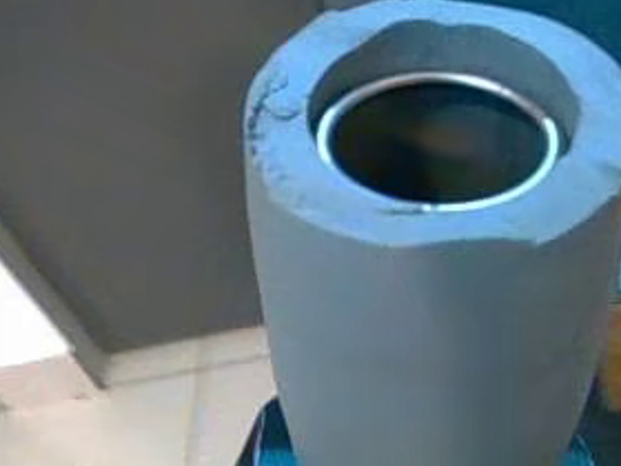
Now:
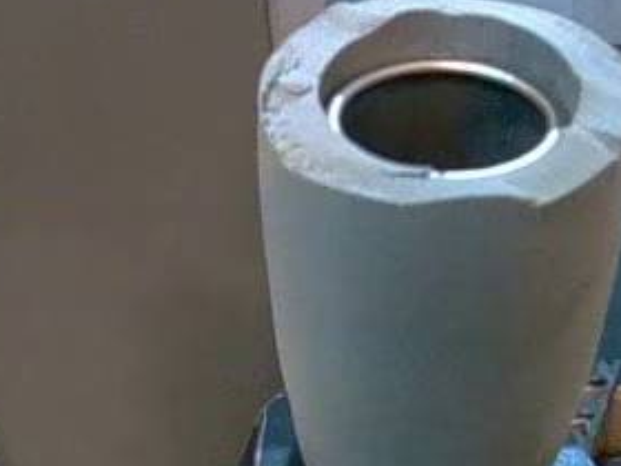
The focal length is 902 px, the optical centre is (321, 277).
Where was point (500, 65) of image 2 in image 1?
moved
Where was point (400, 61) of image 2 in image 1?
moved
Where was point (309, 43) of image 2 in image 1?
on the gripper
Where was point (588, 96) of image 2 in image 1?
on the gripper
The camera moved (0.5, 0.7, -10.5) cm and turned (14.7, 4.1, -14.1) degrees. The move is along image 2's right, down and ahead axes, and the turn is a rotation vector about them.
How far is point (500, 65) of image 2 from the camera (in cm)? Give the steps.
In image 1: it moved, so can't triangulate
Estimated depth ≈ 7.0 cm
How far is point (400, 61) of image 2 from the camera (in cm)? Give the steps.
In image 1: it moved, so can't triangulate
Estimated depth ≈ 7.1 cm
